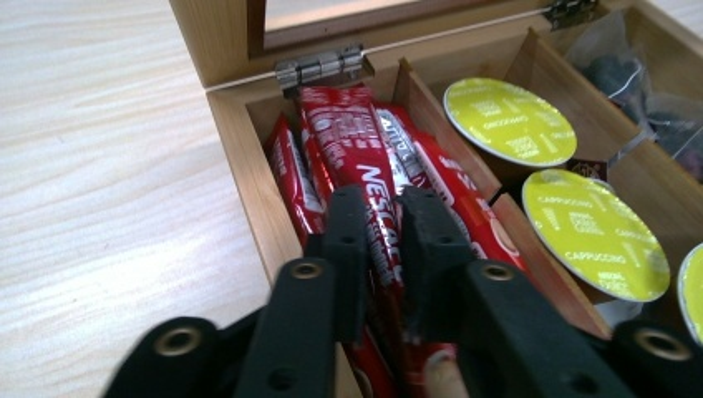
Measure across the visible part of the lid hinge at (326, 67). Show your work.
Actual span: about 3.5 cm
Opposite edges: (278, 79), (362, 59)
Apparent span = sqrt((362 - 278)^2 + (79 - 59)^2) = 86 px
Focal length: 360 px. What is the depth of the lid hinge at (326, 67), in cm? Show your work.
Depth = focal length * actual span / apparent span = 360 * 3.5 / 86 = 14.7 cm
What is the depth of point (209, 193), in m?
0.199
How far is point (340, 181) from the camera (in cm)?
9.9
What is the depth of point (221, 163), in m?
0.209
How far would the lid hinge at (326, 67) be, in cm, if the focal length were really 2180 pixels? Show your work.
Depth = focal length * actual span / apparent span = 2180 * 3.5 / 86 = 88.7 cm
